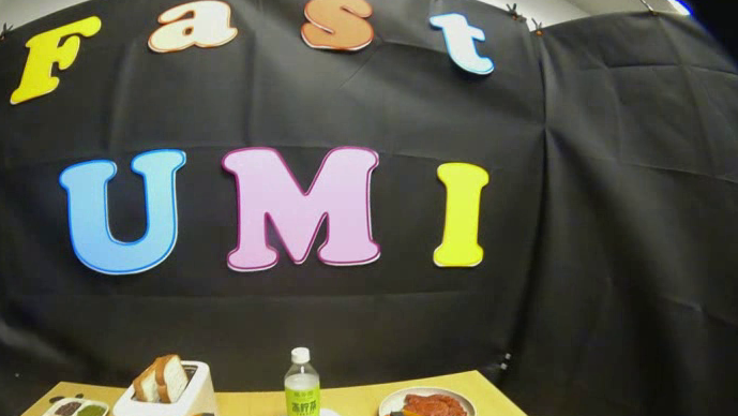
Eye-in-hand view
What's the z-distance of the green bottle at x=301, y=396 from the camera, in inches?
Somewhere near 18.7 inches.
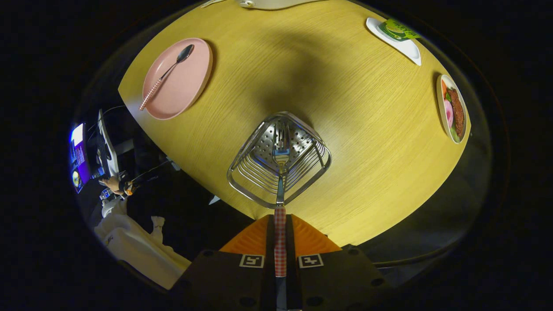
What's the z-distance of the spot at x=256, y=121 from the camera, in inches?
Somewhere near 8.3 inches.
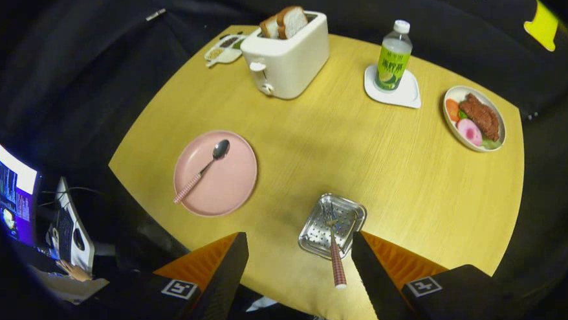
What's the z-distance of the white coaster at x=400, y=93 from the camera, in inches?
Somewhere near 16.4 inches.
